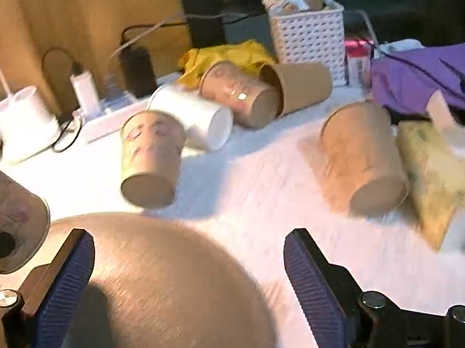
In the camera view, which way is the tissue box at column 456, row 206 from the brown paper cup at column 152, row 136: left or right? right
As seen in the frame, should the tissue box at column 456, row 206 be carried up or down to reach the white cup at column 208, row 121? up
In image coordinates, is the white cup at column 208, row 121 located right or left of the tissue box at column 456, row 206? left
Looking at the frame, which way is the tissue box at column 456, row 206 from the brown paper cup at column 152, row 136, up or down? down
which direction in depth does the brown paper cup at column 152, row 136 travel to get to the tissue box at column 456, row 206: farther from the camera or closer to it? closer
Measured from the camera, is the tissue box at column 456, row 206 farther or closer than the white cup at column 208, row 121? closer
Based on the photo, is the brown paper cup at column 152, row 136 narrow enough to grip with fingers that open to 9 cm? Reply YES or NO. YES
